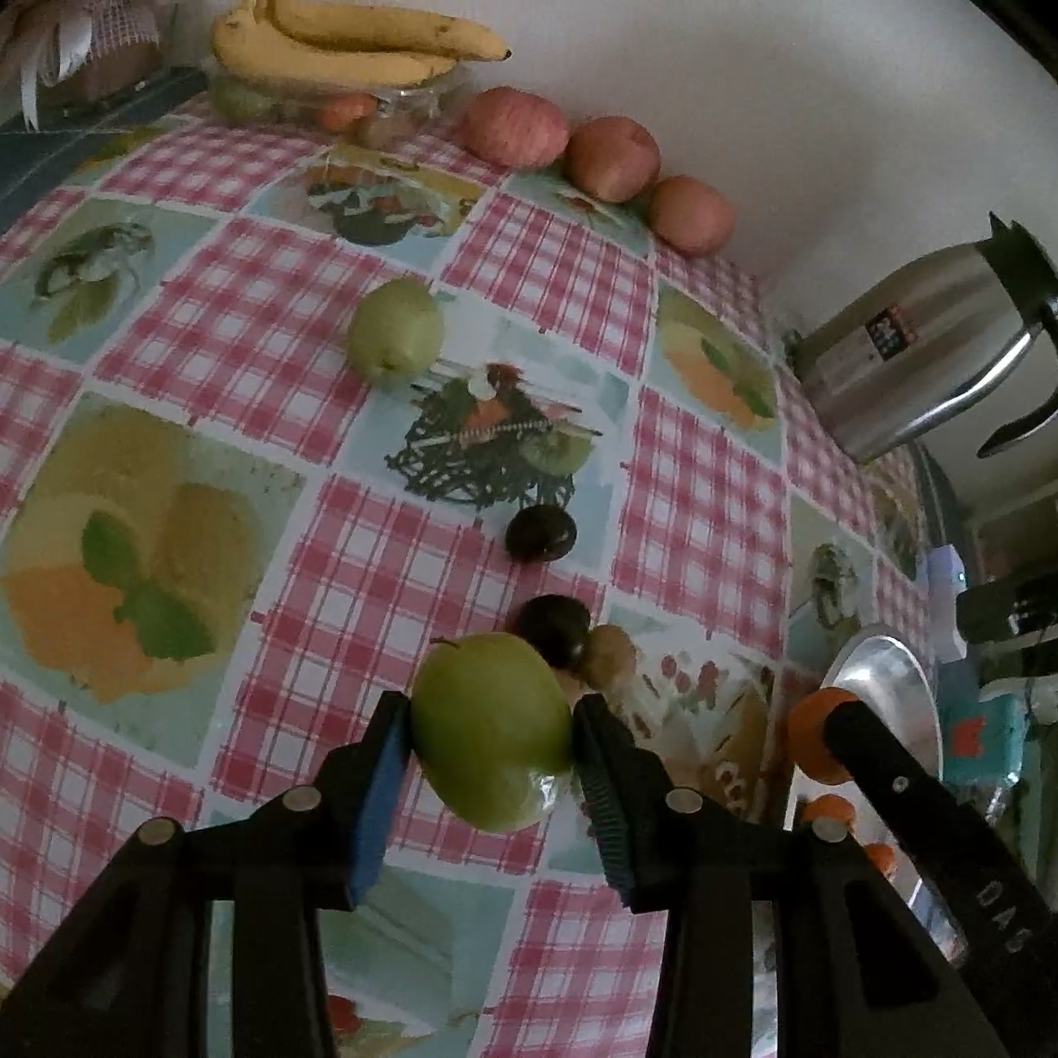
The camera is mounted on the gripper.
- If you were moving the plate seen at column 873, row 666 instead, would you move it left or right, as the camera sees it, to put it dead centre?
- Left
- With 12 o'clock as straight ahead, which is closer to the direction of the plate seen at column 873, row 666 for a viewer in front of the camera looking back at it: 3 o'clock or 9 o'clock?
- 9 o'clock
